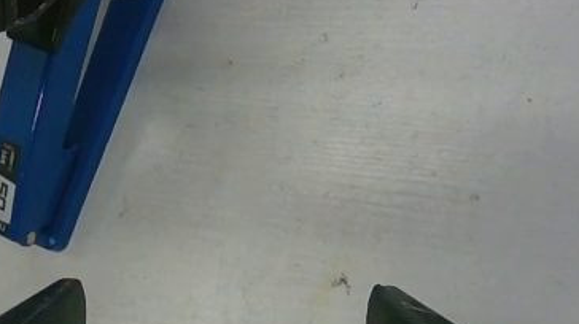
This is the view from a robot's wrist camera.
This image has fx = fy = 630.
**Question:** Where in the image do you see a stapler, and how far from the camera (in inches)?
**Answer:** (x=58, y=132), 10.3 in

